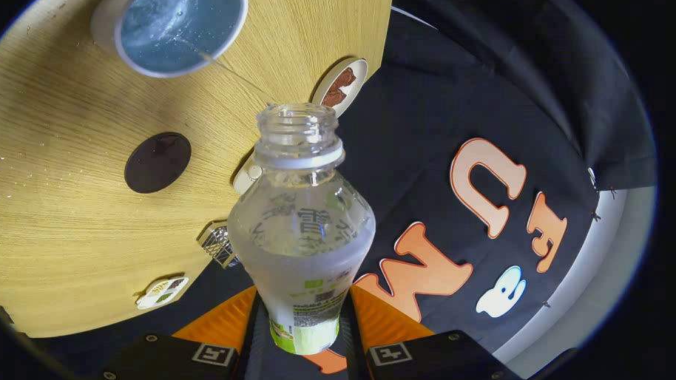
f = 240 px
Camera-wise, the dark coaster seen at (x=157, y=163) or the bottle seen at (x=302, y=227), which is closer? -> In the depth comparison of the dark coaster seen at (x=157, y=163) and the bottle seen at (x=302, y=227), the closer one is the bottle.
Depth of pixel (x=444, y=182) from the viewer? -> The camera's distance to pixel (x=444, y=182) comes out to 694 millimeters.
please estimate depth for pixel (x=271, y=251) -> Along the camera's viewing axis, pixel (x=271, y=251) is 76 millimeters out.
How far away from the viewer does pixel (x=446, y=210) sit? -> From the look of it, pixel (x=446, y=210) is 679 millimeters from the camera.
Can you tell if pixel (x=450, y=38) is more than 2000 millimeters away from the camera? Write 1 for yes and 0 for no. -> 0
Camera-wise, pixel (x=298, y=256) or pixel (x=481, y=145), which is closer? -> Looking at pixel (x=298, y=256) and pixel (x=481, y=145), what sits nearer the lens is pixel (x=298, y=256).
